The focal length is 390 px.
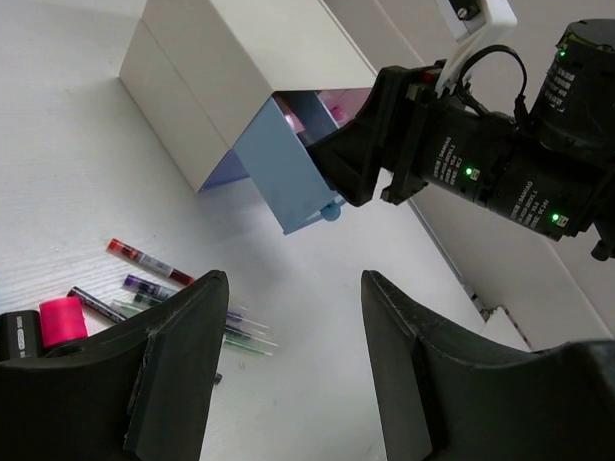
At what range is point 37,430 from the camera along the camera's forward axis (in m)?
0.050

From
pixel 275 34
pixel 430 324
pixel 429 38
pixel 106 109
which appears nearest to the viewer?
pixel 430 324

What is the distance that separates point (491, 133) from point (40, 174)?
14.13 inches

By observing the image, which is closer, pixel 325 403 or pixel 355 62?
pixel 325 403

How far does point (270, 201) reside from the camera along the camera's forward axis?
0.374 metres

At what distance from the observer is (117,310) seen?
313 millimetres

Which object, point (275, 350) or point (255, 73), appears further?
point (275, 350)

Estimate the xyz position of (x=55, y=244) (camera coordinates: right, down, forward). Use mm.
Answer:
(-204, 11, 314)

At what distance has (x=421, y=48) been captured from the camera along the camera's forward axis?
0.728 metres

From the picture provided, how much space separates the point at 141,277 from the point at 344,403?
0.241 metres

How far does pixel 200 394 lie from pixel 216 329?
0.024 meters

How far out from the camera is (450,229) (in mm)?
766

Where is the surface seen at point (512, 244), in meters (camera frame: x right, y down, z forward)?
(0.370, 0.025, 0.700)

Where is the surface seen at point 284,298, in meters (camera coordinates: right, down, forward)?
(-0.025, 0.075, 0.431)

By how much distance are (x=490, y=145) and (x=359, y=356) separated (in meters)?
0.295

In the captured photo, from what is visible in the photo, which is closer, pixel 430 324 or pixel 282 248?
pixel 430 324

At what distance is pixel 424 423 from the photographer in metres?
0.070

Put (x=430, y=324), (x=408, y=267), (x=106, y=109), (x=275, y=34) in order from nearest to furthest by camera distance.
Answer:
(x=430, y=324)
(x=275, y=34)
(x=106, y=109)
(x=408, y=267)

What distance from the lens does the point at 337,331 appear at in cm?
45.3

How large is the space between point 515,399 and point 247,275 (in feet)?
1.252

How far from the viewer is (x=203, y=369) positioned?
11.5 centimetres

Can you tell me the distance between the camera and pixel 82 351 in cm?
7.3

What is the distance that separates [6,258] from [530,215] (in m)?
0.367
